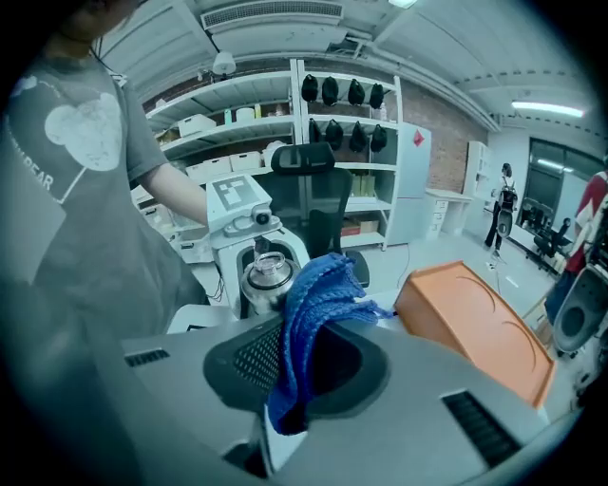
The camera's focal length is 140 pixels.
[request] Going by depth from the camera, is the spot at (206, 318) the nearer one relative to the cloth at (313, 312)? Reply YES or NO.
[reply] NO
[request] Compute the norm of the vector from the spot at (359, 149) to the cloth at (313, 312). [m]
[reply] About 1.496 m.
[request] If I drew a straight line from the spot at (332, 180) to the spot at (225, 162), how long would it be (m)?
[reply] Roughly 1.042 m.
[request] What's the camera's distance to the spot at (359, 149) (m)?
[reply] 1.152 m or so.
